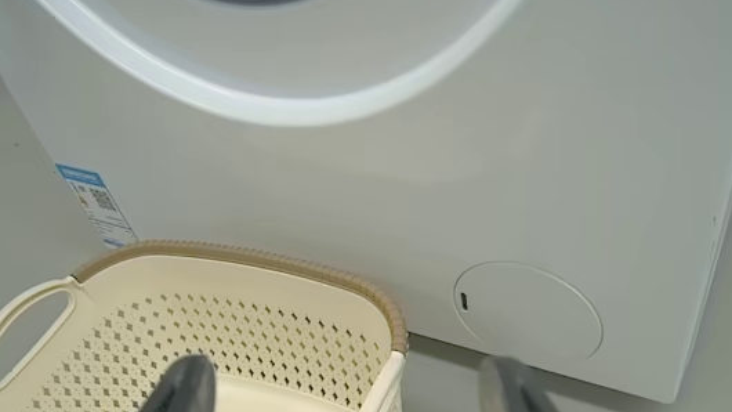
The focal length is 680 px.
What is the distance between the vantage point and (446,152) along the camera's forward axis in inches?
16.71

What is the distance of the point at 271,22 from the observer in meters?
0.449

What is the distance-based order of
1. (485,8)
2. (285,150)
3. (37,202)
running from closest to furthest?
(485,8), (285,150), (37,202)

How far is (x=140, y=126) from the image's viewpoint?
540 mm

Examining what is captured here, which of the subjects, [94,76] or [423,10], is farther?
[94,76]

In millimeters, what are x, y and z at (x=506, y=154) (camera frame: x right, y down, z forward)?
(78, -28, 406)

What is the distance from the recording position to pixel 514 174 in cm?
41.2

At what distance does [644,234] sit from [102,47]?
1.273 feet

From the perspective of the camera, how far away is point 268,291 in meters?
0.483

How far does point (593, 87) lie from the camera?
36.3 centimetres

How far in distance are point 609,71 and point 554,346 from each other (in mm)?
204

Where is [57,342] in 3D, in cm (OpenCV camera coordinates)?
(-22.9, 9.7, 47.7)

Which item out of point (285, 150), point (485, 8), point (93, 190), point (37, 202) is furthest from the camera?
point (37, 202)

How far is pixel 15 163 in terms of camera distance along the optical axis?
3.213ft

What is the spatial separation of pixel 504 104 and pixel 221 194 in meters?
0.246

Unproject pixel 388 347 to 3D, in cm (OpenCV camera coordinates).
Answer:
(1.4, 8.9, 42.8)

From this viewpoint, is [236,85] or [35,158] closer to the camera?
[236,85]

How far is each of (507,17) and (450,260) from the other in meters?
0.169

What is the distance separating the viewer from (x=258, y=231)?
21.57 inches

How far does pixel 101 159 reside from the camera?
1.945 feet

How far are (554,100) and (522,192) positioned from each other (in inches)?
2.40

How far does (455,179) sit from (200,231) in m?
0.252

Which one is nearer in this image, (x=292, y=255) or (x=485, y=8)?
(x=485, y=8)
